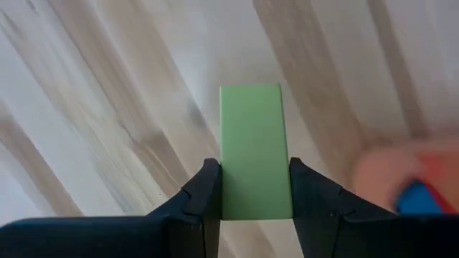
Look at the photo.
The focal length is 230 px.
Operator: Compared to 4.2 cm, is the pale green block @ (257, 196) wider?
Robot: no
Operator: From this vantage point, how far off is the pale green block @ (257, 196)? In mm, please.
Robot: 95
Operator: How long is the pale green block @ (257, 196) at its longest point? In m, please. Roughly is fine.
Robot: 0.06
